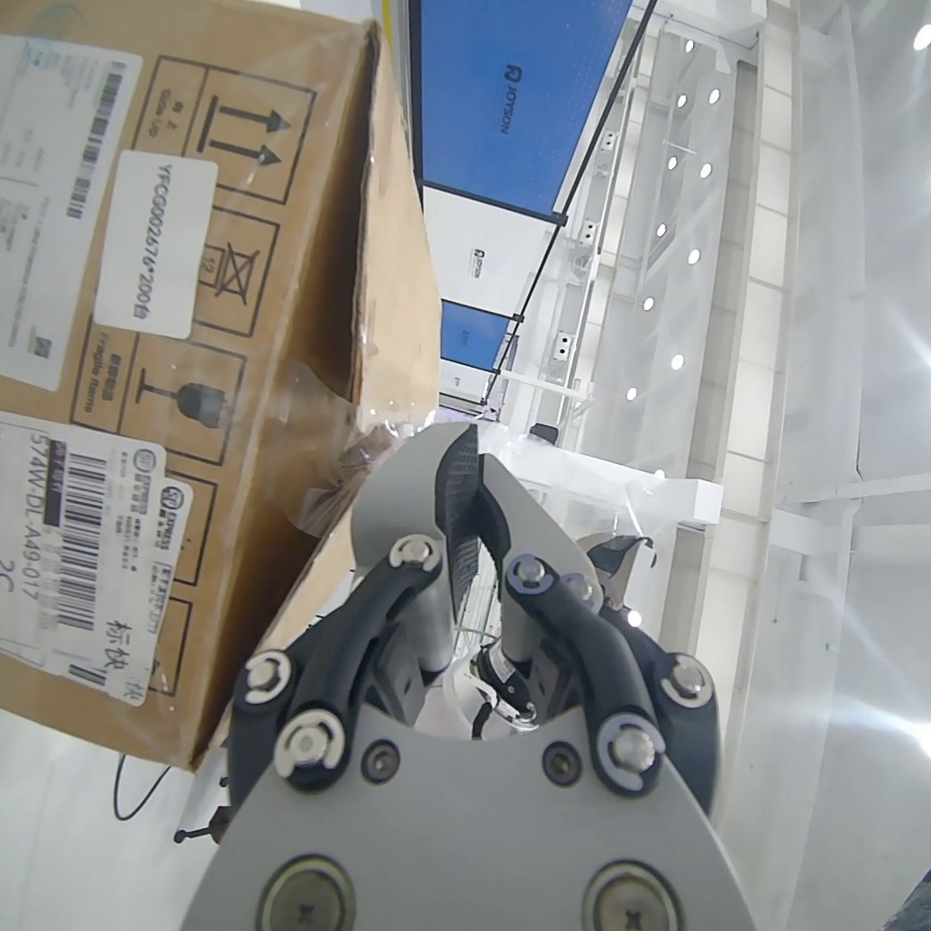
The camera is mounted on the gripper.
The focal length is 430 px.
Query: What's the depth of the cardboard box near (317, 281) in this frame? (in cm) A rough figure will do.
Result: The cardboard box near (317, 281) sits about 13cm away.
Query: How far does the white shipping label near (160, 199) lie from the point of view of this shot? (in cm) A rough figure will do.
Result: Around 12cm.
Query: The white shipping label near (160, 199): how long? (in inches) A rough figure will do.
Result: 2in end to end.
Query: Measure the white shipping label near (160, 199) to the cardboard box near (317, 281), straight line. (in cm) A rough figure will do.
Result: Roughly 5cm.
